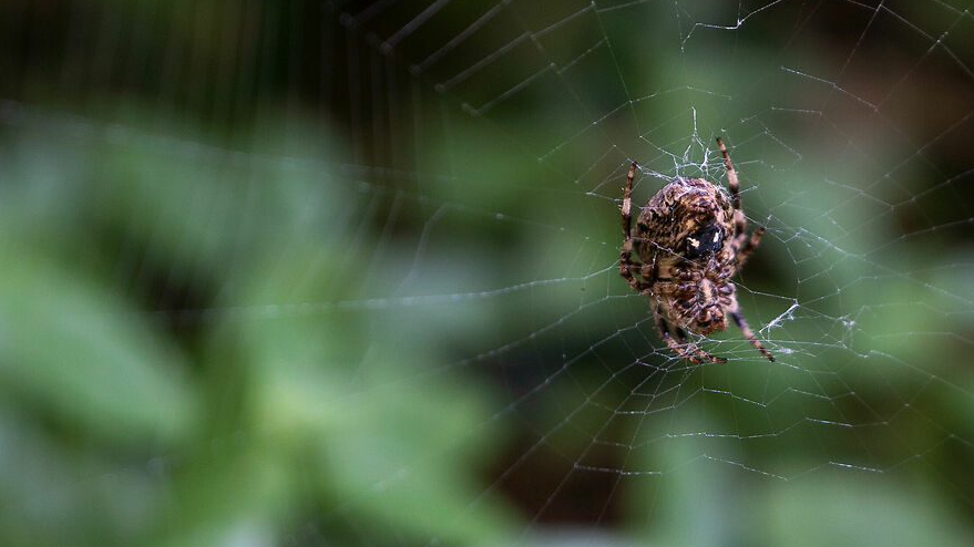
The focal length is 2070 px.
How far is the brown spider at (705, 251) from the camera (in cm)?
24.0
